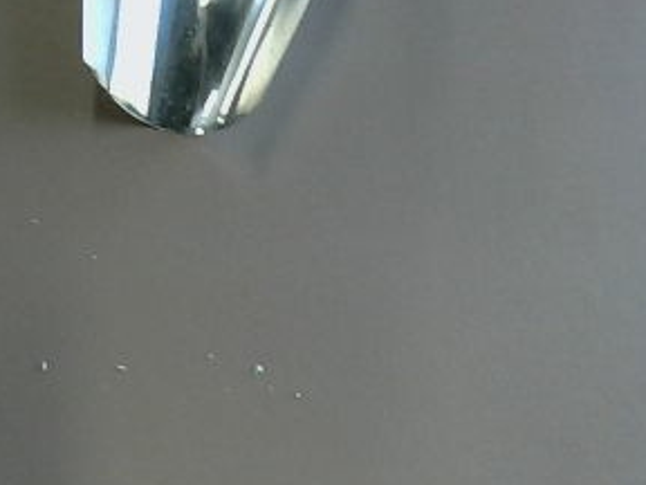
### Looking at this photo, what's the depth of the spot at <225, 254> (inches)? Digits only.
15.6

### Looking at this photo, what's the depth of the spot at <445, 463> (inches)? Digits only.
15.4

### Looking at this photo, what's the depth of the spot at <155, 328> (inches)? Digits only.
15.3

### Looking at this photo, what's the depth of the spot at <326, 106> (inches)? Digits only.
16.0

